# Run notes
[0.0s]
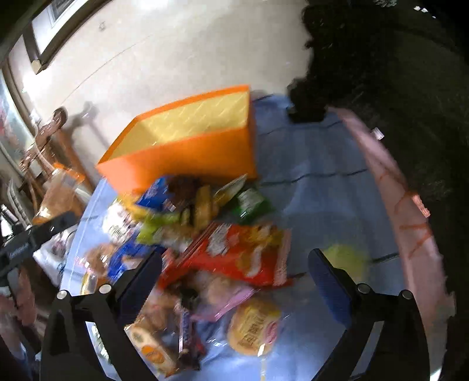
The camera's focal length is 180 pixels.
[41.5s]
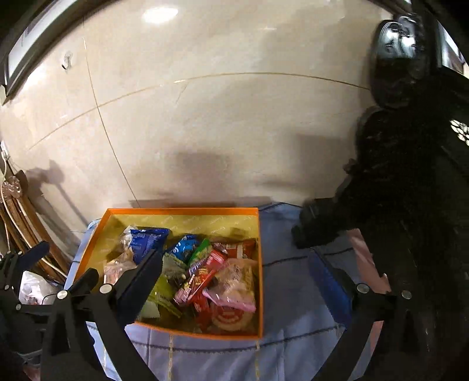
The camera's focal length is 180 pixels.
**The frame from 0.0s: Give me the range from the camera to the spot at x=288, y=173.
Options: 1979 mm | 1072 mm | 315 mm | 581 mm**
315 mm

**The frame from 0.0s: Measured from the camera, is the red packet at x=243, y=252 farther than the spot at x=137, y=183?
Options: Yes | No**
No

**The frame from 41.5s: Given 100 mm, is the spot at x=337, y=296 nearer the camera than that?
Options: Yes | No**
Yes

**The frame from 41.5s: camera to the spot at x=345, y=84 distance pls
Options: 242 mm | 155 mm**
242 mm

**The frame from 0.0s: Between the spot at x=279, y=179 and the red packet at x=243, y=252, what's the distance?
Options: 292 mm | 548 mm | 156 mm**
156 mm

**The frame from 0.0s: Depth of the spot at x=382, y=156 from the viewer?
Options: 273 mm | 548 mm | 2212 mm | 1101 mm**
273 mm

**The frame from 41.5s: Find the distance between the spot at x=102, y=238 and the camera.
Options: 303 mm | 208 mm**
303 mm

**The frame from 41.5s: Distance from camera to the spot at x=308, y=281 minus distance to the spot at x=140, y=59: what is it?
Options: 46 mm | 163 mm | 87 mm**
87 mm

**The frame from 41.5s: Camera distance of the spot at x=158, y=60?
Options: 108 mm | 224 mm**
224 mm

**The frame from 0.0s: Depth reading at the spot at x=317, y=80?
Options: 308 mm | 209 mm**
308 mm

